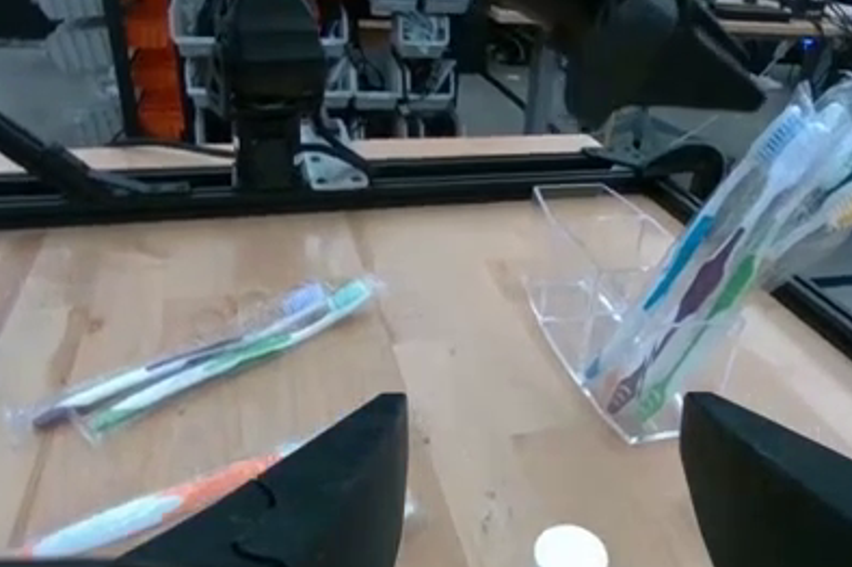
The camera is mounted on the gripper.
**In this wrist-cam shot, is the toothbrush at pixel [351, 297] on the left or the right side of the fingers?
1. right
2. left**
2. left

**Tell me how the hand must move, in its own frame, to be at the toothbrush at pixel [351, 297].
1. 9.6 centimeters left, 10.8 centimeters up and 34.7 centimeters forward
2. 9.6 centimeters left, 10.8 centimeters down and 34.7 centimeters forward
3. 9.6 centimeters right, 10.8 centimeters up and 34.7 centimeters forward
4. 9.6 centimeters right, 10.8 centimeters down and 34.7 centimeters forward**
2. 9.6 centimeters left, 10.8 centimeters down and 34.7 centimeters forward

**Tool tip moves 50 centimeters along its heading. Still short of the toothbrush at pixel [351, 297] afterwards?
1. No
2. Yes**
1. No

